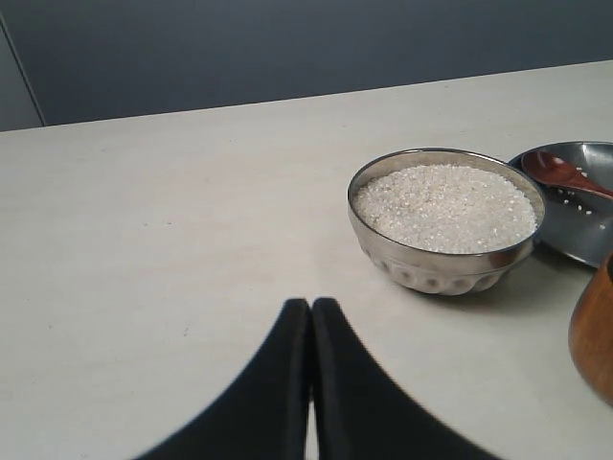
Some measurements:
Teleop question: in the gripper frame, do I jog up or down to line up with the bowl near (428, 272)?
down
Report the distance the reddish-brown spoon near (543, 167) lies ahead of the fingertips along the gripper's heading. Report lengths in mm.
about 334 mm
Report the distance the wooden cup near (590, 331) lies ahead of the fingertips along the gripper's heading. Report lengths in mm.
about 117 mm
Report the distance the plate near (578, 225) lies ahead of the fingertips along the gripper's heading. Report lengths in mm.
about 266 mm
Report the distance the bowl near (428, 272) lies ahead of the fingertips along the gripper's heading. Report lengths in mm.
about 159 mm
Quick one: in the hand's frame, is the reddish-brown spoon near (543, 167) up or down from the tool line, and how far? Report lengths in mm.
49 mm down
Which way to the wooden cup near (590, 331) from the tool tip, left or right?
right
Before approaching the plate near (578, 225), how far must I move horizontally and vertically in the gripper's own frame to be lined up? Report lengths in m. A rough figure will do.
0.23 m to the right, 0.08 m down
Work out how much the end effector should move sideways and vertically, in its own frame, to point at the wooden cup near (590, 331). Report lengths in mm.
153 mm to the right, 81 mm down
